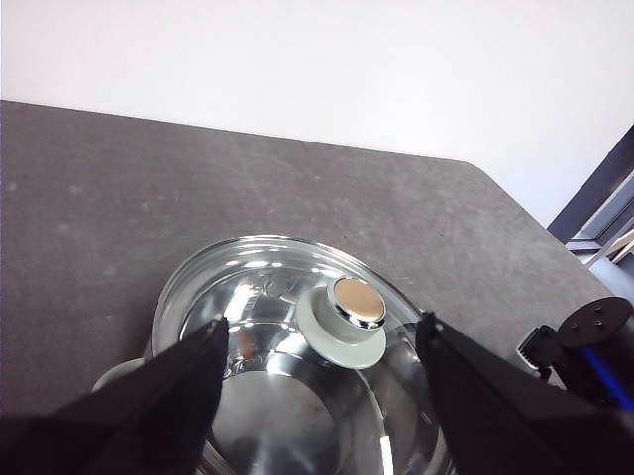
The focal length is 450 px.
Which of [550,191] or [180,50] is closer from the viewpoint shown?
[180,50]

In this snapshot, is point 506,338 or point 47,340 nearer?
point 47,340

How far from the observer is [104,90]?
68.1 centimetres

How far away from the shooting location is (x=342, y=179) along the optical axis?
848 mm

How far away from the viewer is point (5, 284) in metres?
0.427

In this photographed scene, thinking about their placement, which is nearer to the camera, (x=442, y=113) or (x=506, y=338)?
(x=506, y=338)

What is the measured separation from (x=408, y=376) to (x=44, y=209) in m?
0.442

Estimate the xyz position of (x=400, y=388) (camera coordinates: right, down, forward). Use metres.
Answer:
(0.066, 0.131, 0.391)

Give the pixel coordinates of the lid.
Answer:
[288, 336]

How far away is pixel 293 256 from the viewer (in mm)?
411

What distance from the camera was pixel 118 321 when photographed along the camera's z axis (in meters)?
0.444

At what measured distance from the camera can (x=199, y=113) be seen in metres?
0.774

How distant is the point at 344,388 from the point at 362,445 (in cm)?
5.3

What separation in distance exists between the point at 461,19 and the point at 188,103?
21.42 inches

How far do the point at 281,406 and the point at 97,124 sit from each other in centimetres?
51.1

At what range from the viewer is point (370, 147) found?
1017 mm

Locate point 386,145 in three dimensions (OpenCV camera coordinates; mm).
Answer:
(143, -213, 1035)

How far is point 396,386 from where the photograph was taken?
39.5cm
